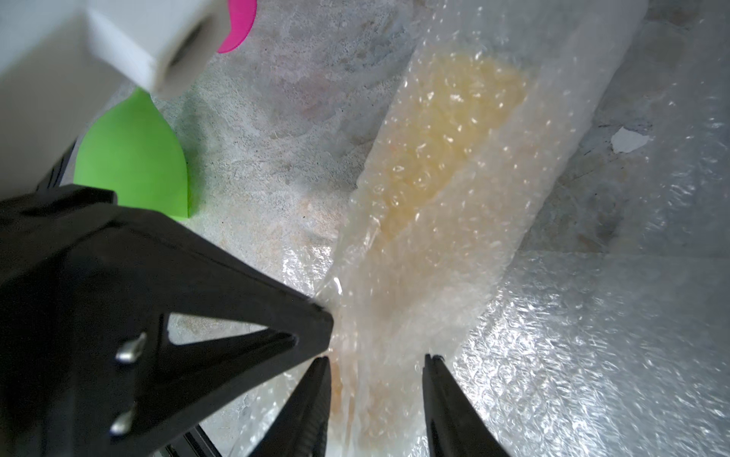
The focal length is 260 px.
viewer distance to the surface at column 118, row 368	7.0cm
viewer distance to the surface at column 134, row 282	6.5cm
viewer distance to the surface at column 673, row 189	14.7cm
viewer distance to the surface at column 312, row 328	11.0cm
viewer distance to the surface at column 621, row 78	15.8cm
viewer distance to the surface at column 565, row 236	16.3cm
